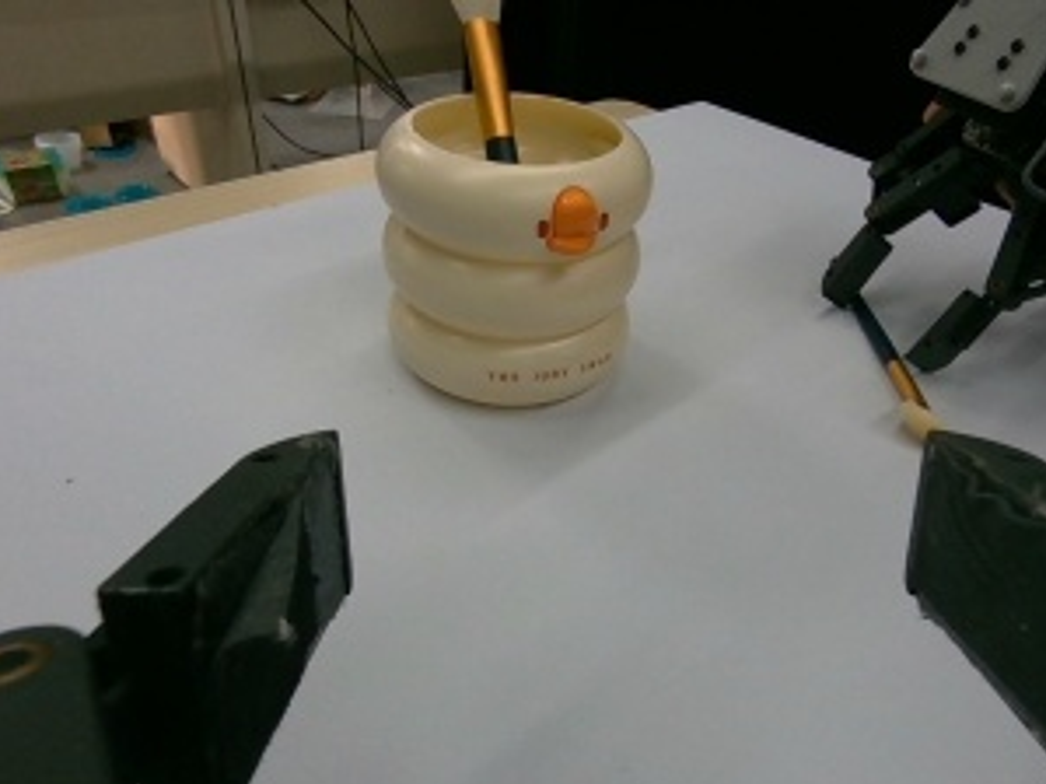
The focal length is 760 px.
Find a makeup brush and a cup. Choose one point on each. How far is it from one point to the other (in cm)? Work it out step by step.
Makeup brush: at (495, 113), depth ≈ 29.9 cm
Cup: at (512, 236), depth ≈ 25.5 cm
Offset across the image ≈ 6.0 cm
Depth offset = 29.9 − 25.5 = 4.4 cm
Straight-line distance = √(offset across the image² + depth offset²) = √(6.0² + 4.4²) = 7.4 cm
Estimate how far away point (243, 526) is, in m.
0.076
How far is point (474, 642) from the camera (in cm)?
22.5
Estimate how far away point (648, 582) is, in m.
0.249
